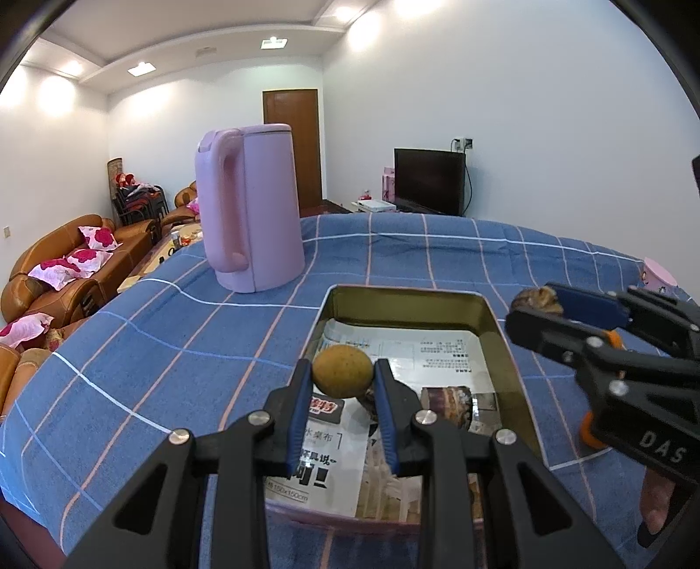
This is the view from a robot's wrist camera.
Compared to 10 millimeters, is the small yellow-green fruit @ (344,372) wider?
Yes

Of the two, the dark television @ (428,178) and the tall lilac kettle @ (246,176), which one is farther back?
Looks like the dark television.

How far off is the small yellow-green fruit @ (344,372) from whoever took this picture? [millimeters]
Roughly 107 millimeters.

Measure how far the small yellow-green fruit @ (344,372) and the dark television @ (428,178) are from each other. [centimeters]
Straight line: 187.3 centimeters.

